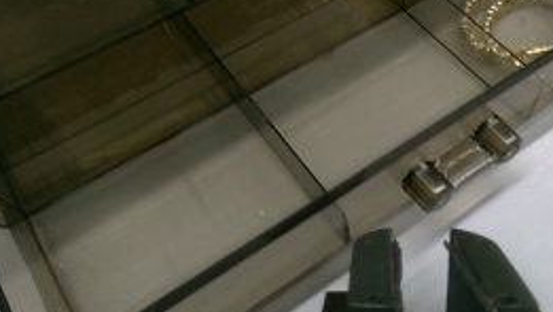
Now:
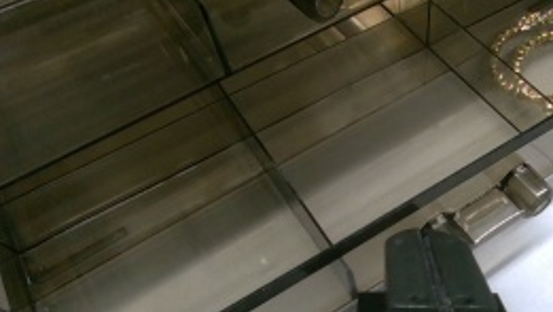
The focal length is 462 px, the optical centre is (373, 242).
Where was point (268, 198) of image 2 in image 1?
[242, 126]
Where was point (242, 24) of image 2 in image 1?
out of view
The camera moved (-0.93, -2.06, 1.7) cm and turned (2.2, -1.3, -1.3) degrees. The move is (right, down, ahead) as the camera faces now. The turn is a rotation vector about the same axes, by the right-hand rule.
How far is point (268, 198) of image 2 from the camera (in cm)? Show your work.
In image 1: (242, 126)
Lens distortion: small
With the camera's turn undone = (242, 126) rotated by (-2.2, 1.3, 1.3) degrees = (257, 143)
Parallax in y = 143 - 198 = -55 px
Pixels from centre = 143 - 242 = -99 px
Depth = (focal length × move down - pixels from centre × move ahead) / parallax = (462 × (-2.06) - (-99) × 1.7) / (-55) = (-951.72 - (-168.3)) / (-55) = -783.42 / (-55) = 14.2 cm
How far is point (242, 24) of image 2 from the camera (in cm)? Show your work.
In image 1: out of view, so can't triangulate
Depth by eye ≈ 10.4 cm
